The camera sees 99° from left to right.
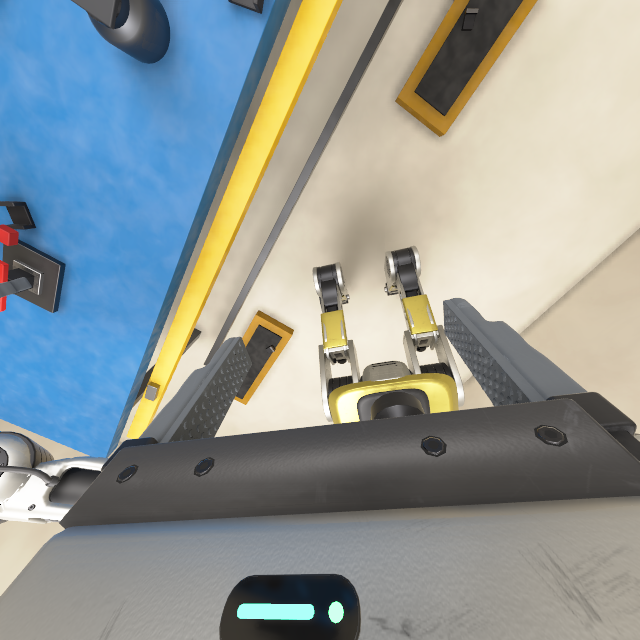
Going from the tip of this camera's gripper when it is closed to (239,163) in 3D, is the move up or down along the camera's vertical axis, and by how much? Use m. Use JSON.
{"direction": "up", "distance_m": 0.327}

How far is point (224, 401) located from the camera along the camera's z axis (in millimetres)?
128

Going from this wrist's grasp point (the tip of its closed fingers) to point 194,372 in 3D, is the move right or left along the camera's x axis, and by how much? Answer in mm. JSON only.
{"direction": "left", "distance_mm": 71}

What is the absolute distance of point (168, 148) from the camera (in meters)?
0.50

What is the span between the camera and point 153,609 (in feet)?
0.13

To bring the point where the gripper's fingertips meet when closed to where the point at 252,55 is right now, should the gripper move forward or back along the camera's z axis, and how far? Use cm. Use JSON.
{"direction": "forward", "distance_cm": 27.9}

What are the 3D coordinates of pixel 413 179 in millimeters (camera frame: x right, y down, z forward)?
(391, -587, 1135)

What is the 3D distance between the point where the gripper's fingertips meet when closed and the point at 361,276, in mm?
1217

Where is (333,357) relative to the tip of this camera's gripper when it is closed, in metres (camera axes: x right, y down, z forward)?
(0.029, 0.102, 0.648)

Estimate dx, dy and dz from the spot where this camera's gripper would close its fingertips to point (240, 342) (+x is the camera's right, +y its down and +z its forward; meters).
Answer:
(-0.056, 0.004, 0.001)

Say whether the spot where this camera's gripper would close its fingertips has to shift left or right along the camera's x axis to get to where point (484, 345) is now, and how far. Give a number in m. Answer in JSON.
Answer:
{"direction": "right", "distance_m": 0.049}

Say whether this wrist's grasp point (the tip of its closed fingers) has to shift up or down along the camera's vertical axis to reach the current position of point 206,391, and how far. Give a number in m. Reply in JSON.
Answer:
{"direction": "down", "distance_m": 0.022}

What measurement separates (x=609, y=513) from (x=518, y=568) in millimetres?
16

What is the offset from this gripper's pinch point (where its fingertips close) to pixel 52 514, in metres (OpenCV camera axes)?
(-0.295, 0.199, 0.137)

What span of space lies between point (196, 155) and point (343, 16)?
915mm

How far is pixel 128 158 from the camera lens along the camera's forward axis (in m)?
0.51

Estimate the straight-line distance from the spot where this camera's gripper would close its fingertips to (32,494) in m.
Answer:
0.39

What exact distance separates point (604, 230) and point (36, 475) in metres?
1.84

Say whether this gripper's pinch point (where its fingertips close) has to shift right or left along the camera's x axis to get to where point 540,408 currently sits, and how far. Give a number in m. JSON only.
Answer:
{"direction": "right", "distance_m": 0.034}

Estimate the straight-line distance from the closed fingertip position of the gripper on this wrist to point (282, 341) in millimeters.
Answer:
1330
